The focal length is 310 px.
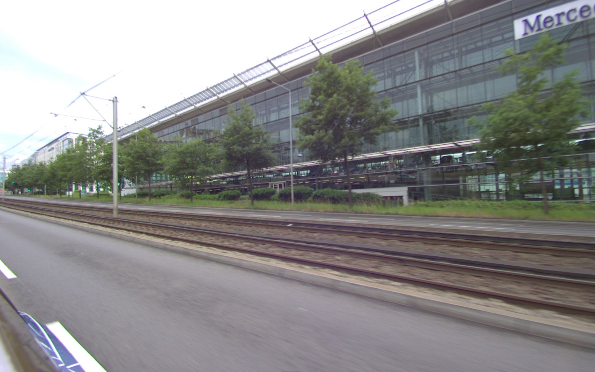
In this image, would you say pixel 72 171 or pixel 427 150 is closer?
pixel 427 150

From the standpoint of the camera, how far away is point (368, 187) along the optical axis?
1690 inches

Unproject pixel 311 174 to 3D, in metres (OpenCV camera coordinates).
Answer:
(4.10, -2.30, 66.63)

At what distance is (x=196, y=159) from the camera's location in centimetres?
4164

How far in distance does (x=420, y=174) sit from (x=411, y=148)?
2065 centimetres

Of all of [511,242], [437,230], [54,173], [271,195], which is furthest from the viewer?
[54,173]

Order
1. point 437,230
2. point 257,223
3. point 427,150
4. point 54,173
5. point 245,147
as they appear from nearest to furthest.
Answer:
point 437,230 < point 257,223 < point 245,147 < point 427,150 < point 54,173

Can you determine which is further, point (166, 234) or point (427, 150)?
point (427, 150)

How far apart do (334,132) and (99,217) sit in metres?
18.9

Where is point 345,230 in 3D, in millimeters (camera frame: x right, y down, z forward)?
(1943, 1618, 11415)

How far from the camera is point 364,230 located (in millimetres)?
10887

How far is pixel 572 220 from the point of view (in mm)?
15353

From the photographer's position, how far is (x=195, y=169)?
136 feet

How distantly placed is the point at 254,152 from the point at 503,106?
19.7m

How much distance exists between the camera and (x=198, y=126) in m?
63.6

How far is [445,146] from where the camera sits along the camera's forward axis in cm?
3105

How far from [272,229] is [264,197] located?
28558mm

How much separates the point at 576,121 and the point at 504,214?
5.73 meters

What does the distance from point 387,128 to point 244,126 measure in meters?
16.0

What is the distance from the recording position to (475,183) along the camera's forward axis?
1203 inches

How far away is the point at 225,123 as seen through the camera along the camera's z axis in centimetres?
3247

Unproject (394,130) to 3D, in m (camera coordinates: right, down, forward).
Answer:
(7.75, -4.10, 23.71)

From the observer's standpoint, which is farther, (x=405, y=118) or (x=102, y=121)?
(x=405, y=118)
